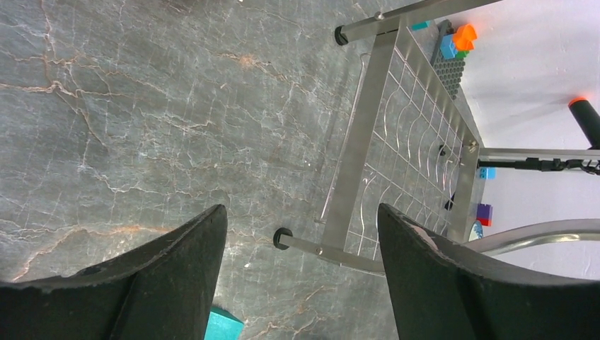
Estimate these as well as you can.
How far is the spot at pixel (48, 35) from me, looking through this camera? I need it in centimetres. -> 18.8 centimetres
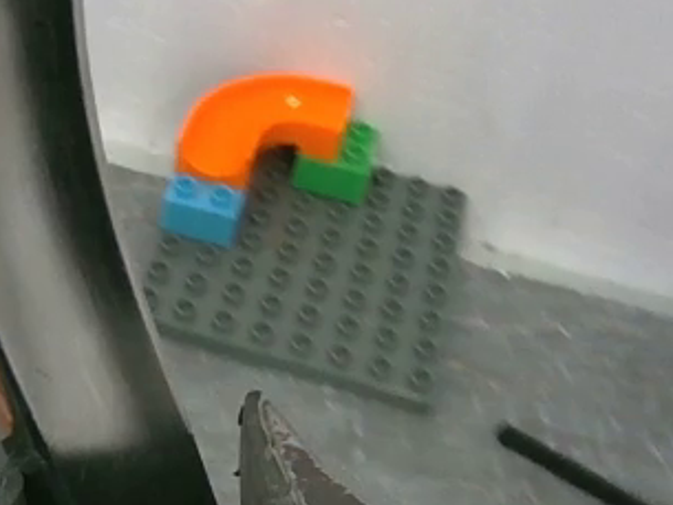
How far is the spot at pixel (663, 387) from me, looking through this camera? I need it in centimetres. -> 42.2 centimetres
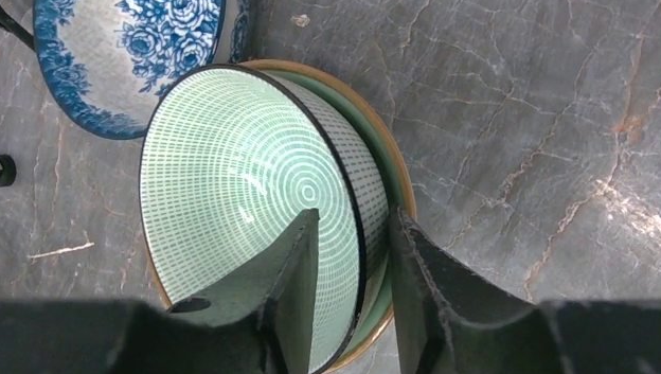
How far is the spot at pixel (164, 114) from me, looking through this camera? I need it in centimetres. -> 17.3 centimetres
